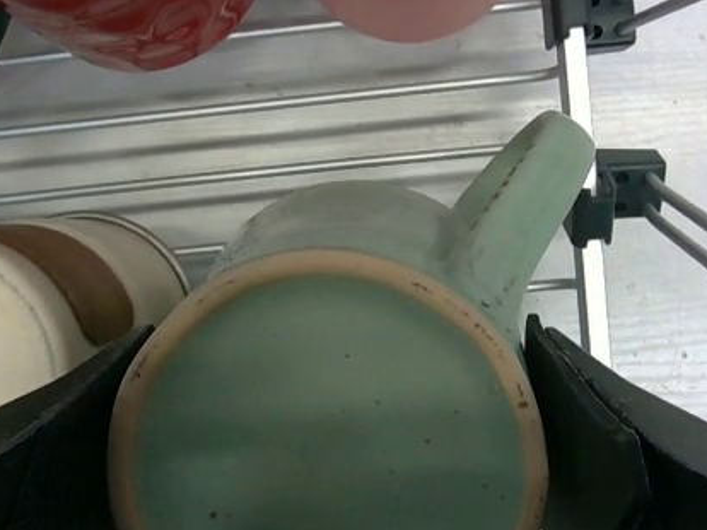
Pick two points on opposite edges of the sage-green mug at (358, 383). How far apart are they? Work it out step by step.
Real span ≈ 6.4 cm
Opposite edges: (141, 353), (535, 408)
Span in the image = sqrt((535 - 141)^2 + (408 - 353)^2) = 398 px
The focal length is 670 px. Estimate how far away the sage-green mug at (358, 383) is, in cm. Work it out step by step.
Depth = focal length * real span / span in the image = 670 * 6.4 / 398 = 10.8 cm
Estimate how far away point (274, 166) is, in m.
0.270
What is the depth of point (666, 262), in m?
0.270
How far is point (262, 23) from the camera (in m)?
0.267
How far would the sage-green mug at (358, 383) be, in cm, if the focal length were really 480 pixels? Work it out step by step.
Depth = focal length * real span / span in the image = 480 * 6.4 / 398 = 7.7 cm
